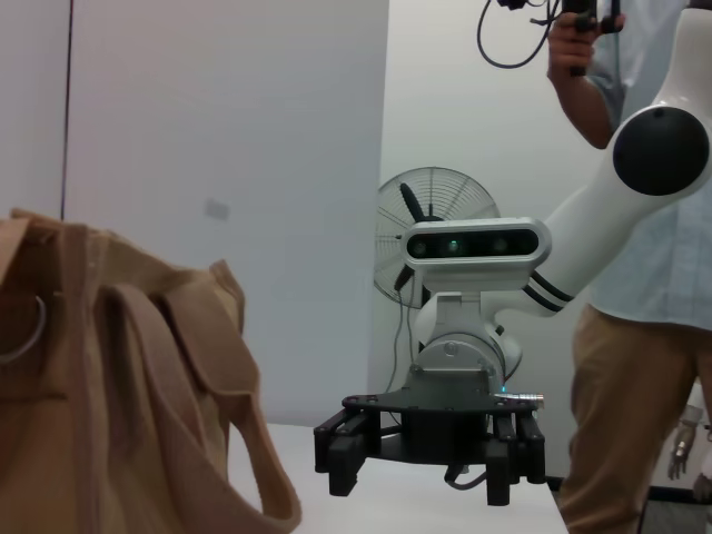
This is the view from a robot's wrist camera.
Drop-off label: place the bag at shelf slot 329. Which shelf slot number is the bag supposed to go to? The bag should go to shelf slot 329.
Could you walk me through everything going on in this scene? A white robot arm with a black gripper and a camera module reaches over a white table, with a brown fabric bag on the left. Behind it, a person in a light blue shirt and tan trousers stands holding a black device. A fan with a wire guard stands against the pale wall in the background.
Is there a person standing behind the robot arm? Yes, there is.
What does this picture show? It shows a white robot arm with a black gripper over a white table, next to a brown bag, with a person standing behind.
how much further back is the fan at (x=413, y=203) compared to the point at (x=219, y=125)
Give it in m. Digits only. 1.68
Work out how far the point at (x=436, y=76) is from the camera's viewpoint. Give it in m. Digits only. 2.47
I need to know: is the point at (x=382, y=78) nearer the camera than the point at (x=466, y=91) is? yes
